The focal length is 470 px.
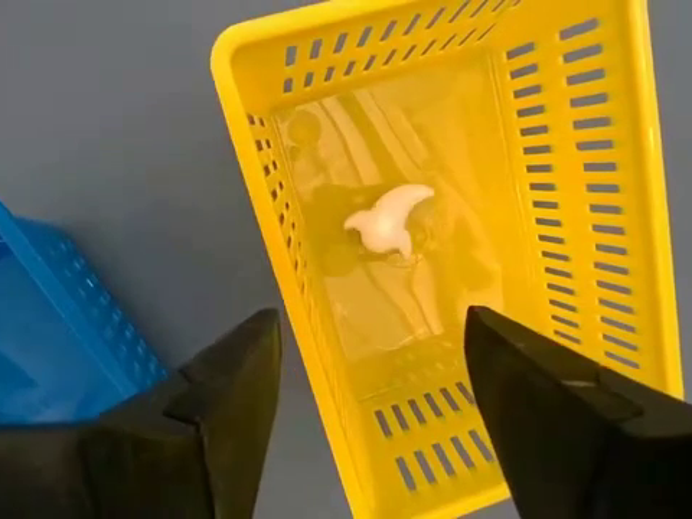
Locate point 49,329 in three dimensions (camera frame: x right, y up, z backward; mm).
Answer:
(-106, -25, -163)

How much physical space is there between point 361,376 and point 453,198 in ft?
0.264

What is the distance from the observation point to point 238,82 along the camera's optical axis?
0.113 meters

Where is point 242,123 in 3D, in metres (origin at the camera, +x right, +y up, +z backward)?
(-0.025, 0.033, -0.111)

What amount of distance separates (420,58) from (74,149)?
0.404ft

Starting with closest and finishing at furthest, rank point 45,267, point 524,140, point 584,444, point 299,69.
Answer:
point 584,444, point 45,267, point 299,69, point 524,140

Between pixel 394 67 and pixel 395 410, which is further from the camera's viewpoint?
pixel 395 410

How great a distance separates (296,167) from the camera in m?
0.170

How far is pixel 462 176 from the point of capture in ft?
0.601

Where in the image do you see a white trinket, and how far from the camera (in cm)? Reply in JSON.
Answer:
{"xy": [391, 221], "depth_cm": 16.9}

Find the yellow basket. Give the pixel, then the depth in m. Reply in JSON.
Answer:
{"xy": [446, 203], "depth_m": 0.184}

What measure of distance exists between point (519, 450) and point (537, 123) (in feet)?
0.408

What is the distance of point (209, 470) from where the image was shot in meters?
0.060

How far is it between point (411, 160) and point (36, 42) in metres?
0.133

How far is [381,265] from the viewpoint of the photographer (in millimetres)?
184

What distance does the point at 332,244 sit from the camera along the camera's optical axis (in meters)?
0.178

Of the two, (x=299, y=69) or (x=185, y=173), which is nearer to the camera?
(x=299, y=69)

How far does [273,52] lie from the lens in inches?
4.56

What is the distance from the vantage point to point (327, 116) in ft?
0.552
